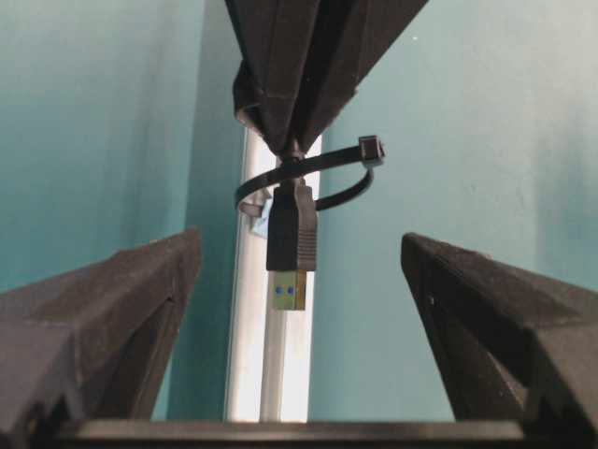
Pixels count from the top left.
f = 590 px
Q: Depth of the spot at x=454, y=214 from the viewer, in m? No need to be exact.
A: 0.28 m
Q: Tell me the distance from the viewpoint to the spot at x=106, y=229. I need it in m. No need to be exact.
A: 0.24 m
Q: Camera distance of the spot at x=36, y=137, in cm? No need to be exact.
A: 24 cm
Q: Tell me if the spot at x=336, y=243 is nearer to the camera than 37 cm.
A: yes
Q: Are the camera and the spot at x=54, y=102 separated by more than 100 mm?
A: yes
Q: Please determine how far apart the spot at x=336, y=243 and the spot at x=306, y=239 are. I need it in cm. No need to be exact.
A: 8 cm
